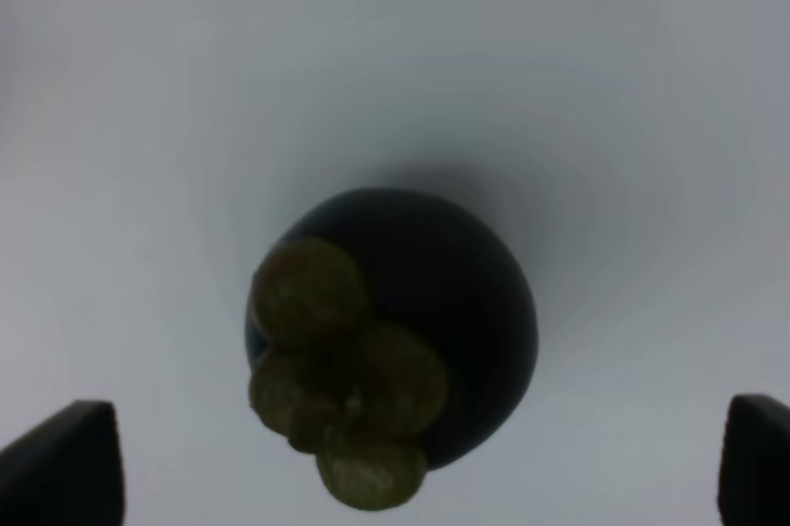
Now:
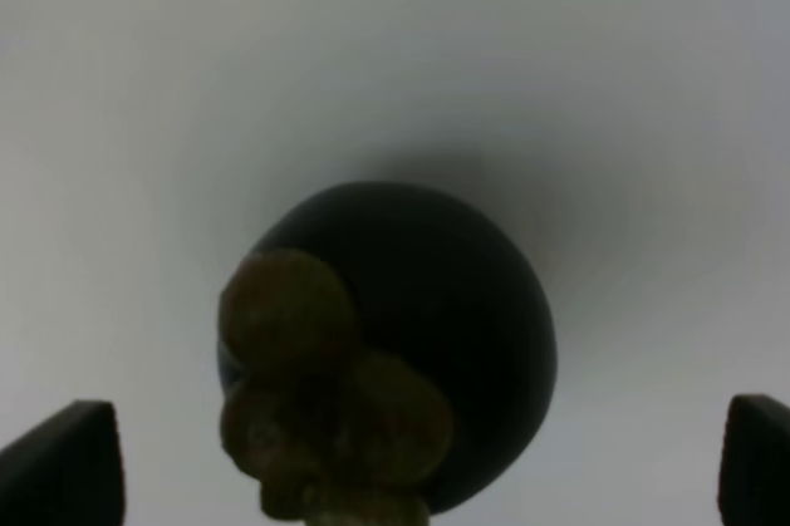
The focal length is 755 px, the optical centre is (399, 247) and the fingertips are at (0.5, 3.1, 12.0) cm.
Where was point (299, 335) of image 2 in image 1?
[320, 308]
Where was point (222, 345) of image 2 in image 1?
[254, 318]
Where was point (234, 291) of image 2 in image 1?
[266, 271]
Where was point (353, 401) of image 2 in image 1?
[364, 365]
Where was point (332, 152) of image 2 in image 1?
[346, 163]
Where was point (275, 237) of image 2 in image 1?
[299, 230]
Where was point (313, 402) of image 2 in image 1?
[329, 366]
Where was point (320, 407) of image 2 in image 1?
[336, 370]
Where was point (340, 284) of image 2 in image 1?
[356, 268]
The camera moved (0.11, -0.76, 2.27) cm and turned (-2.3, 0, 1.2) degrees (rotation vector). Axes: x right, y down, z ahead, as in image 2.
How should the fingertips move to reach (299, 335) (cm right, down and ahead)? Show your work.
Match in image 1: (320, 308)
Lens distortion: small
With the camera's turn undone = (320, 308) rotated by (2.3, 0, -1.2) degrees = (321, 279)
Parallax in y = 279 - 335 = -56 px
Pixels from centre = 279 - 247 = 32 px
Depth = (focal length * move down - pixels from centre * move ahead) / parallax = (755 * (-0.76) - 32 * 2.27) / (-56) = (-573.8 - 72.64) / (-56) = -646.44 / (-56) = 11.5 cm
Right of the camera = (x - centre x) * depth / focal length = (299 - 399) * 11.5 / 755 = -1.5 cm
Down from the camera = (y - centre y) * depth / focal length = (335 - 247) * 11.5 / 755 = 1.3 cm
From the fingertips = (right, down, depth) - fingertips = (-1.5, 1.3, 11.5) - (0.5, 3.1, 12.0) = (-2.0, -1.8, -0.5) cm
Between the fingers? maybe
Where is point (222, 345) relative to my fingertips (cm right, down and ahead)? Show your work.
Match in image 1: (254, 318)
Lens distortion: small
With the camera's turn undone = (254, 318) rotated by (2.3, 0, -1.2) degrees = (256, 291)
Parallax in y = 291 - 345 = -54 px
Pixels from centre = 291 - 247 = 44 px
Depth = (focal length * move down - pixels from centre * move ahead) / parallax = (755 * (-0.76) - 44 * 2.27) / (-54) = (-573.8 - 99.88) / (-54) = -673.68 / (-54) = 12.5 cm
Right of the camera = (x - centre x) * depth / focal length = (222 - 399) * 12.5 / 755 = -2.9 cm
Down from the camera = (y - centre y) * depth / focal length = (345 - 247) * 12.5 / 755 = 1.6 cm
From the fingertips = (right, down, depth) - fingertips = (-2.9, 1.6, 12.5) - (0.5, 3.1, 12.0) = (-3.4, -1.5, 0.5) cm
Between the fingers? maybe
